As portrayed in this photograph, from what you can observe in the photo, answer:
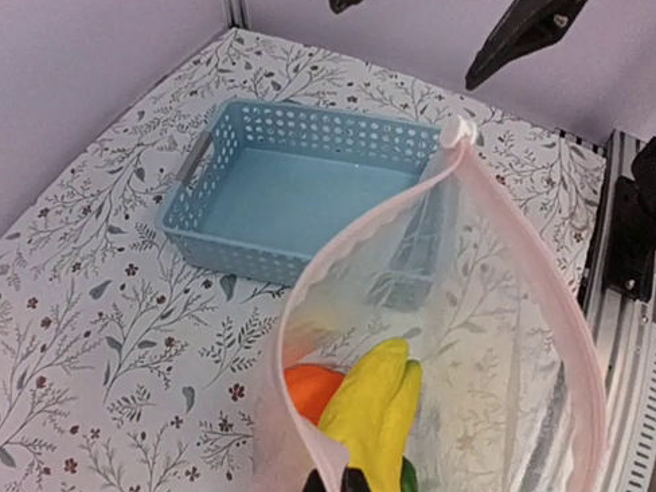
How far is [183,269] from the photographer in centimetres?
50.9

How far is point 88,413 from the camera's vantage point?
414 millimetres

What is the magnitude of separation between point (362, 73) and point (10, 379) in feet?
2.189

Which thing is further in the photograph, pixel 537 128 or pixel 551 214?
pixel 537 128

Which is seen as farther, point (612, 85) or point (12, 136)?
point (612, 85)

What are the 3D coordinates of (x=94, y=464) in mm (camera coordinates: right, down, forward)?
(-236, 218, 385)

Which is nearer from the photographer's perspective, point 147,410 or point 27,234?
point 147,410

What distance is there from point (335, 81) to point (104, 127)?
38.2cm

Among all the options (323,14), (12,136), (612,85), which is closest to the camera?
(12,136)

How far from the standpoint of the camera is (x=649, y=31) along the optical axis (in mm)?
492

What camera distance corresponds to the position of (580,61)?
23.36 inches

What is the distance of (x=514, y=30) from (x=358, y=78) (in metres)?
0.588

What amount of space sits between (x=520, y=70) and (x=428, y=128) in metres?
0.277

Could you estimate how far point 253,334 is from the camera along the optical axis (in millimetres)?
464

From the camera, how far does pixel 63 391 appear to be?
1.398 ft

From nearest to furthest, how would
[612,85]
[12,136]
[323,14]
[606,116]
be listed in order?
[12,136], [612,85], [606,116], [323,14]

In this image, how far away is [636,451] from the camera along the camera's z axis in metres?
0.371

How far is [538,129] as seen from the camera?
2.069 ft

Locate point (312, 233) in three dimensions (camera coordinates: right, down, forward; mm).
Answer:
(-18, -15, 530)

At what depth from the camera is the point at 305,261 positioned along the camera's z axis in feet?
1.383

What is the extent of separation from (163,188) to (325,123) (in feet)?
0.754

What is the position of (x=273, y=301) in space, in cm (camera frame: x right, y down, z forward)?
(-5.8, 6.0, 48.6)

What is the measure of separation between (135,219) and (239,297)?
0.614ft
